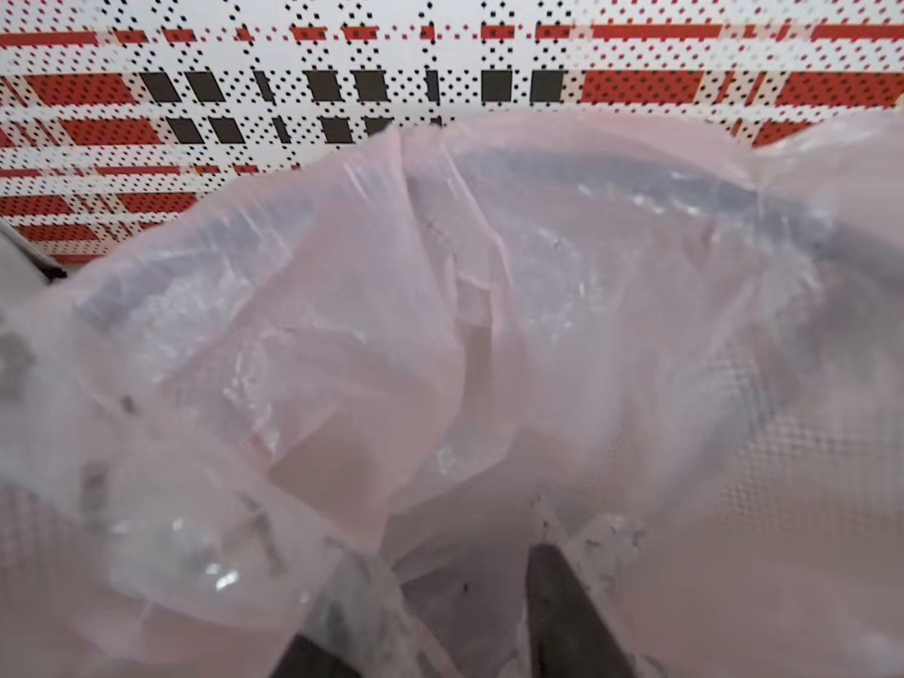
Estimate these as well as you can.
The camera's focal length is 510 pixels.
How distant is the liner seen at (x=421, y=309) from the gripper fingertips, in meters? 0.064 m
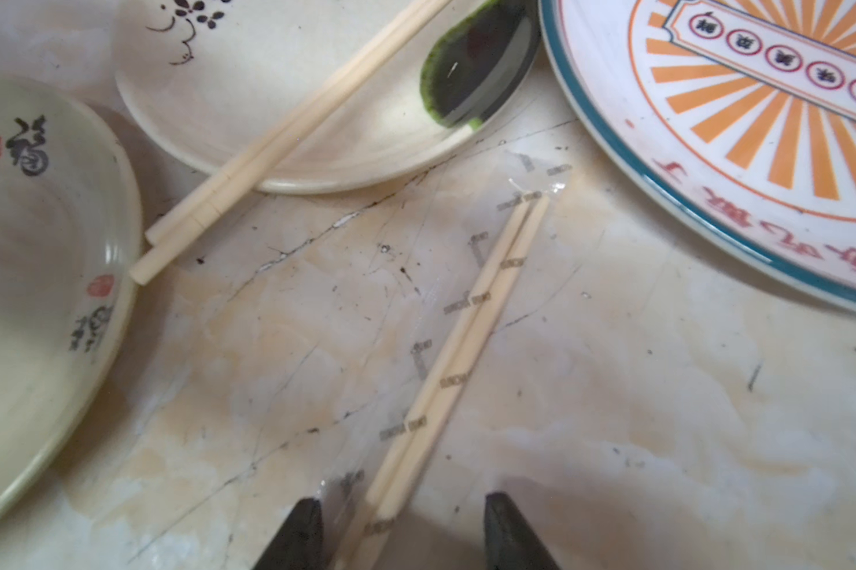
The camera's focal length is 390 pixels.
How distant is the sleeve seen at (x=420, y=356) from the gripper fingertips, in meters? 0.044 m
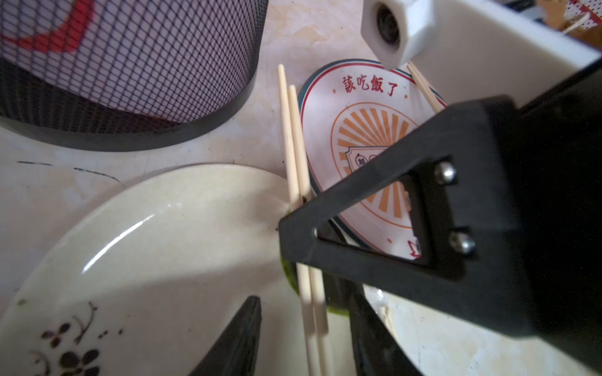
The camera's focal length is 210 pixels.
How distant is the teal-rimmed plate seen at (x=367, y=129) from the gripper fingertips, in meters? 0.159 m
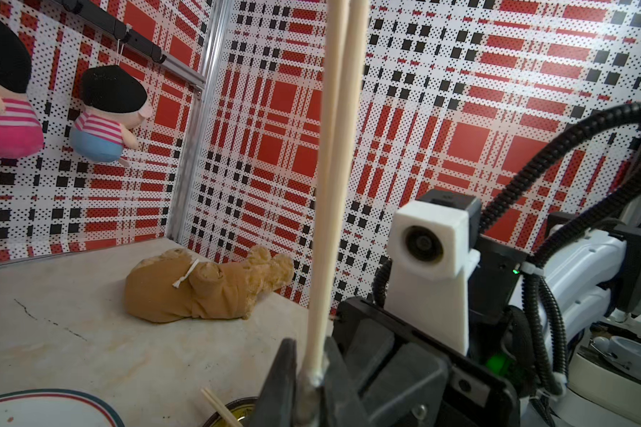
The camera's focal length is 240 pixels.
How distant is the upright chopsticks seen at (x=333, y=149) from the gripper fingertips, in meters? 0.076 m
